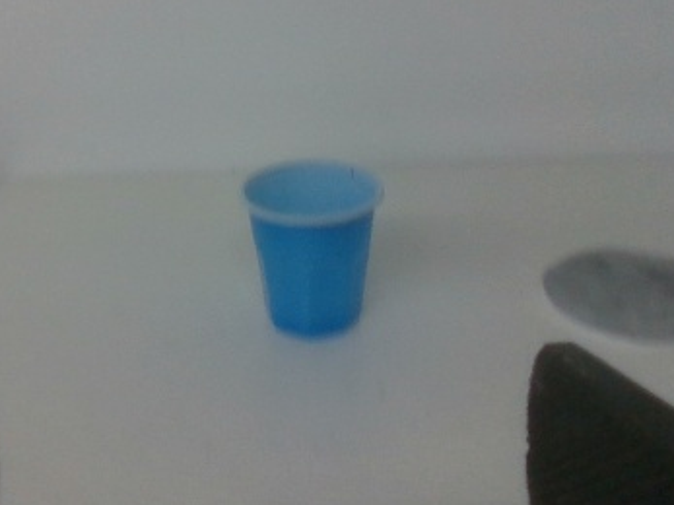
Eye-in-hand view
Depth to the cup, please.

46.0 cm.

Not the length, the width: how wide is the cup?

5.4 cm.

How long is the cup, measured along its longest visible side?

9.2 cm.

